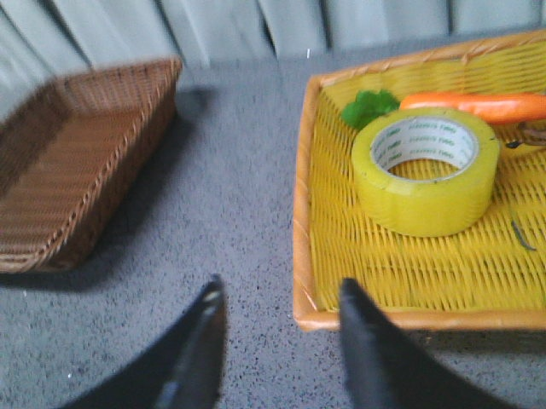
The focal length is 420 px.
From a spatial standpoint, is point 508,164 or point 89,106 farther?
point 89,106

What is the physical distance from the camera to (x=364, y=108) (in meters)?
0.42

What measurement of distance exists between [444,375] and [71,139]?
611 millimetres

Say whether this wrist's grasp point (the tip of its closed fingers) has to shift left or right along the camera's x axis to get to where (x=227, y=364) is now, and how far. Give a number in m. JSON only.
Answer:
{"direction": "left", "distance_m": 0.037}

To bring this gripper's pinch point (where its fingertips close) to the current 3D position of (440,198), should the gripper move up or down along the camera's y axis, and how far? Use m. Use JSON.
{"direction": "up", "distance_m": 0.030}

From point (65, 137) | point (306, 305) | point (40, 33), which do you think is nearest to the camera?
point (306, 305)

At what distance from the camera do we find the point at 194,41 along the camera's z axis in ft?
2.13

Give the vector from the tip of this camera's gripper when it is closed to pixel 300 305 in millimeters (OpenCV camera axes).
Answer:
(14, 36, 142)

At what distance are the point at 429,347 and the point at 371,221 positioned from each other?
28.5cm

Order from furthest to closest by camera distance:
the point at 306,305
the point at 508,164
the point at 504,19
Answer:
the point at 504,19 → the point at 508,164 → the point at 306,305

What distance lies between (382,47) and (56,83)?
1.543 ft

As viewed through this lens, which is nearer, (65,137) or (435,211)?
(435,211)

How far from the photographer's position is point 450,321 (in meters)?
0.22

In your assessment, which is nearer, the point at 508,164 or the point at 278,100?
the point at 508,164

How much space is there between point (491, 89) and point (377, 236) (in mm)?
195

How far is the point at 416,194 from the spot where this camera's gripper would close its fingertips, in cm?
21.5

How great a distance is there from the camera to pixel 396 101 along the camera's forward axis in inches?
16.61

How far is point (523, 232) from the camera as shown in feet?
1.05

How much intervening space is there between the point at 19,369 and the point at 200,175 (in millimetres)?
246

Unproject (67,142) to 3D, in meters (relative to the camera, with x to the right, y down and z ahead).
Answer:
(-0.287, -0.073, 0.579)

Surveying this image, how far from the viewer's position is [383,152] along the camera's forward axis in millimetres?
372

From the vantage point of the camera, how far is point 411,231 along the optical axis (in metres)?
0.33

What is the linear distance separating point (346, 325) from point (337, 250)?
21.8cm

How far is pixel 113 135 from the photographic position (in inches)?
22.12

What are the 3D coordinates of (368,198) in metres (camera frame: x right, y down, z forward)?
(0.075, 0.002, 0.340)

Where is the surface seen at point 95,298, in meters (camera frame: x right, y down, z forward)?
(-0.167, 0.096, 0.390)

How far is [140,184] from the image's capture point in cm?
49.0
